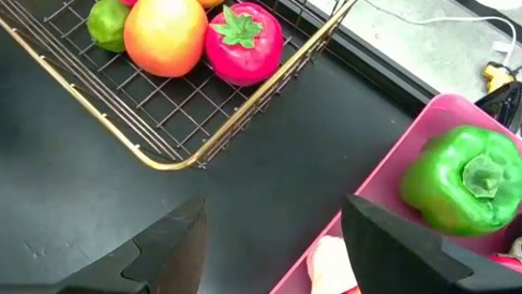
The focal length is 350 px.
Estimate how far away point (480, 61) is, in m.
1.332
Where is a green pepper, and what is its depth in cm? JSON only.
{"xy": [467, 181], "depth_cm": 23.7}
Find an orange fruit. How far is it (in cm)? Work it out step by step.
Pixel: (164, 29)
Edges: (126, 24), (203, 39)
Size in pixels = sqrt((203 - 126)^2 + (39 - 24)^2) = 78 px
True size ≈ 6.5 cm
Distance from the camera = focal length * true size / size in pixels = 350 * 6.5 / 78 = 29.2 cm
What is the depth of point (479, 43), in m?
1.356
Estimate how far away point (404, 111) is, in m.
0.335
